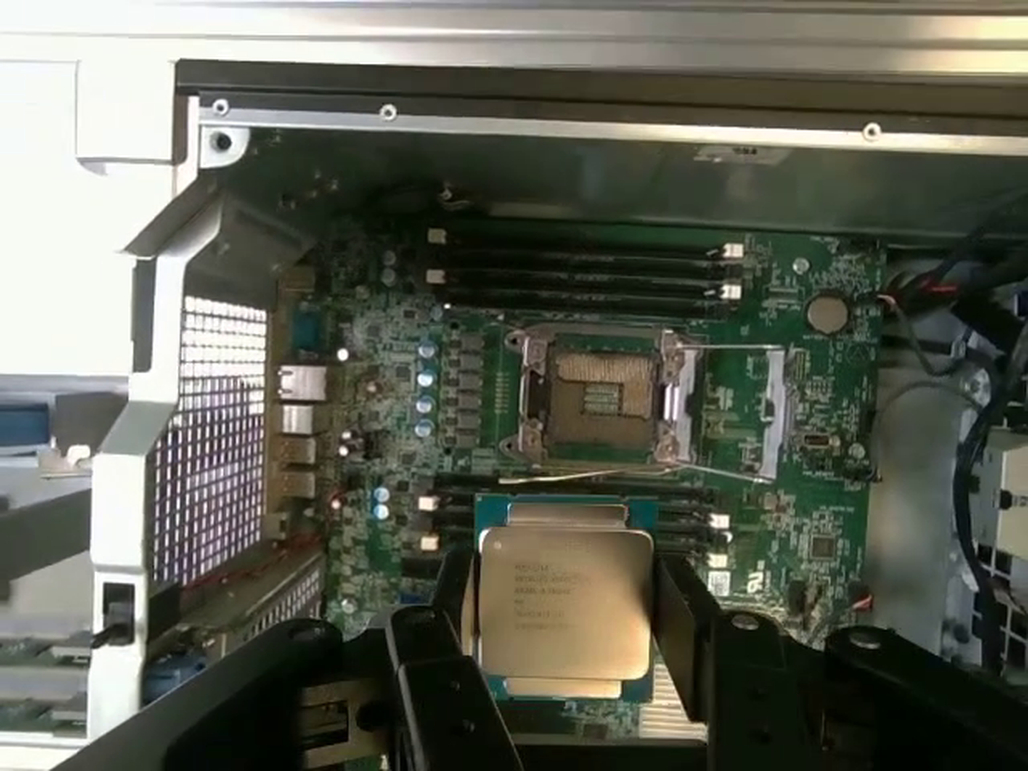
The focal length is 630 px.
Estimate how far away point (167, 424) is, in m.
0.20
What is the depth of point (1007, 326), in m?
0.32
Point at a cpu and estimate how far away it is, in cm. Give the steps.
Location: (566, 603)
Opposite edges: (556, 697), (560, 496)
Apparent span = sqrt((560 - 556)**2 + (697 - 496)**2) = 201 px
Physical span ~ 4.3 cm
Distance = focal length * physical span / apparent span = 630 * 4.3 / 201 = 13.5 cm
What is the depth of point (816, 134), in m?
0.18
